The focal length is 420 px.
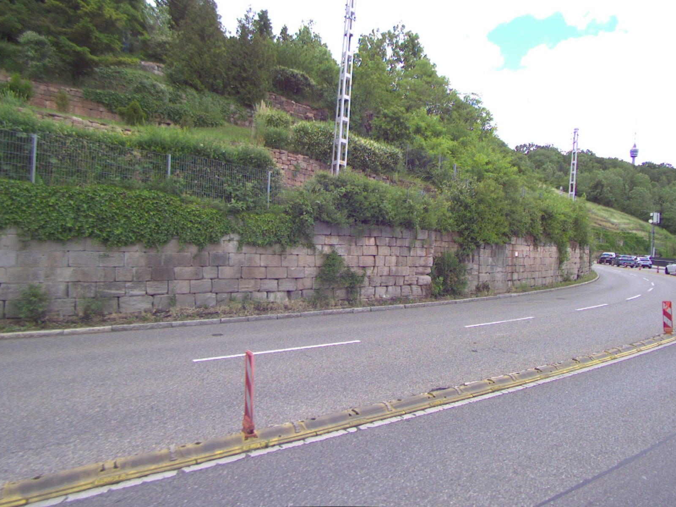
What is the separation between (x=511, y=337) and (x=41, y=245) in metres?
9.23

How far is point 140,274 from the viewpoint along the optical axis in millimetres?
9011

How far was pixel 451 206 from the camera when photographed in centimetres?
1630

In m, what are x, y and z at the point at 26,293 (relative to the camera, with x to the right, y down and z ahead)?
(-5.92, 0.73, 7.92)

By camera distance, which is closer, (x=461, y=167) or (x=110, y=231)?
(x=110, y=231)

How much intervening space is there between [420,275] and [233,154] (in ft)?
23.2

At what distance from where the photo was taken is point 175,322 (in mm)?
8928

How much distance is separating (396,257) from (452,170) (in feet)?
20.6

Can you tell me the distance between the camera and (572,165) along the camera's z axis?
26768 mm

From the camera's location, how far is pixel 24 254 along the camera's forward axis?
8.00 meters

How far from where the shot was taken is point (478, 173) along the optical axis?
57.2ft

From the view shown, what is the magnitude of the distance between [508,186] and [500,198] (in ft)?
4.16

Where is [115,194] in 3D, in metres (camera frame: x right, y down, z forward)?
(-4.69, -1.19, 8.78)

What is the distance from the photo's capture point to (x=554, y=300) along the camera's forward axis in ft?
48.0

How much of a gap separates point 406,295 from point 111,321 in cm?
833

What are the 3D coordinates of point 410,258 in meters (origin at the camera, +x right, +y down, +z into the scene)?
(2.35, 0.16, 13.49)

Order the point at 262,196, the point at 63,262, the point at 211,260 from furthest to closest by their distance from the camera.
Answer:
the point at 262,196, the point at 211,260, the point at 63,262

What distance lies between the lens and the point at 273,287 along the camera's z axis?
1081 centimetres

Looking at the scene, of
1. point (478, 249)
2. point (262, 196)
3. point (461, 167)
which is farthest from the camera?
point (461, 167)

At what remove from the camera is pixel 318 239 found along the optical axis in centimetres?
1152

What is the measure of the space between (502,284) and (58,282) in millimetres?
15272

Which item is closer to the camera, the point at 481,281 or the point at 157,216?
the point at 157,216
